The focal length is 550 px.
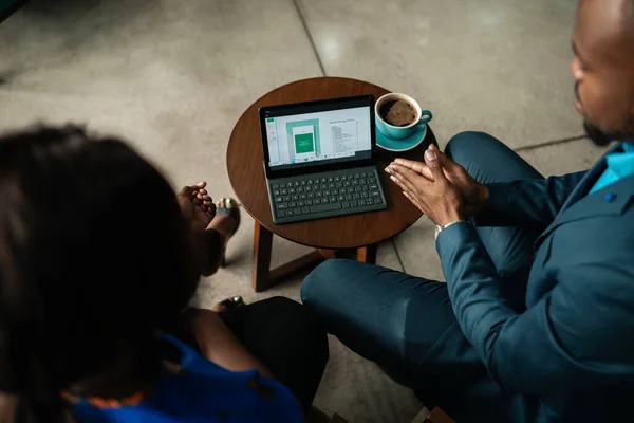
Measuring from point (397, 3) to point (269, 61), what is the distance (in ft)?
2.09

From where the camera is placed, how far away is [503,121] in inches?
79.7

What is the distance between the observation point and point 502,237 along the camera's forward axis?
4.10 feet

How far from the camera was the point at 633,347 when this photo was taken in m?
0.73

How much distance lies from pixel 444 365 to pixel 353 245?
12.4 inches

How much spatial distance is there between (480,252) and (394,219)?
0.26m

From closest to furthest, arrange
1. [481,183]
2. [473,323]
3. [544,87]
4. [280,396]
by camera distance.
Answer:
[280,396] < [473,323] < [481,183] < [544,87]

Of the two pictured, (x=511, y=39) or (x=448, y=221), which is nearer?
(x=448, y=221)

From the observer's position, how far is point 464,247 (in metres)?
1.03

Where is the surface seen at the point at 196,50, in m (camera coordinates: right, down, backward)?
(-0.46, -0.61, -2.08)

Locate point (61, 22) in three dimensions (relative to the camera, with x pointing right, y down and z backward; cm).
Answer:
(-98, -72, -210)

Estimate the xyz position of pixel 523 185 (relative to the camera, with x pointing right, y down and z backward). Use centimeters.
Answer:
(45, -6, -121)

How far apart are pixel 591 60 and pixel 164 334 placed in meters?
0.67

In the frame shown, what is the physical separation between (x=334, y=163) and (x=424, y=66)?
40.7 inches

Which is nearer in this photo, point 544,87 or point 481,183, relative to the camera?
point 481,183

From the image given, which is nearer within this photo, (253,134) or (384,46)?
(253,134)

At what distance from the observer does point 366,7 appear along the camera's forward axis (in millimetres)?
2262

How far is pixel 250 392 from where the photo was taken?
770mm

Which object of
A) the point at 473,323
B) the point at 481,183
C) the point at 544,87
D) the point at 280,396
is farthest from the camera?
the point at 544,87

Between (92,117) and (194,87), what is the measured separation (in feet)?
1.21

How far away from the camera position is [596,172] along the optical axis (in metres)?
0.99

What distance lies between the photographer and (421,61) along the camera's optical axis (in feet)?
7.01

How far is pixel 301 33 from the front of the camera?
2.15m
